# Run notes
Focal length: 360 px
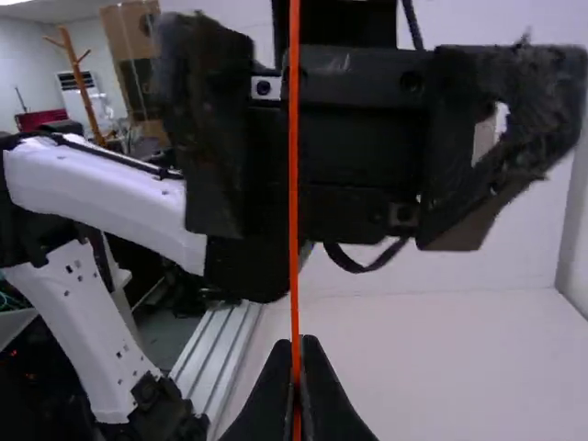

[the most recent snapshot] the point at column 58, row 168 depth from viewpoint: 26.4 centimetres
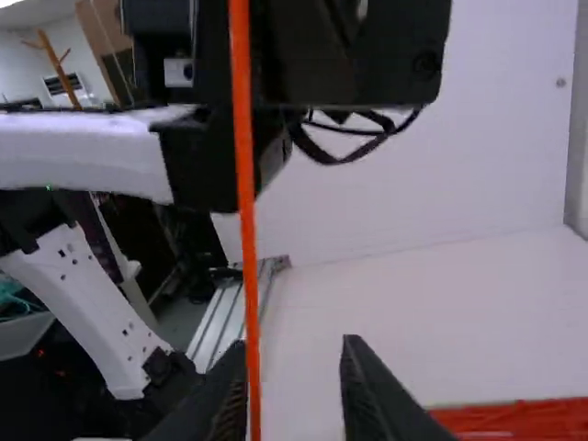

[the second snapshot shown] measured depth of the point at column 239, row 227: 86.3 centimetres
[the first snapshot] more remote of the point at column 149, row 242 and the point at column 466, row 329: The point at column 466, row 329
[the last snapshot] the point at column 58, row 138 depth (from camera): 24.2 centimetres
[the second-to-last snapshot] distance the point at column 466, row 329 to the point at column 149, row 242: 66.5 centimetres
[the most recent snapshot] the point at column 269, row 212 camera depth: 83.6 centimetres
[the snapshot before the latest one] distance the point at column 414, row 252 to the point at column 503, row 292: 22.0 centimetres
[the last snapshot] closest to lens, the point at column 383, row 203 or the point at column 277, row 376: The point at column 277, row 376
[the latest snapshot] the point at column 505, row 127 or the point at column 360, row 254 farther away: The point at column 360, row 254
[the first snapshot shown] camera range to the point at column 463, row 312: 75.7 centimetres
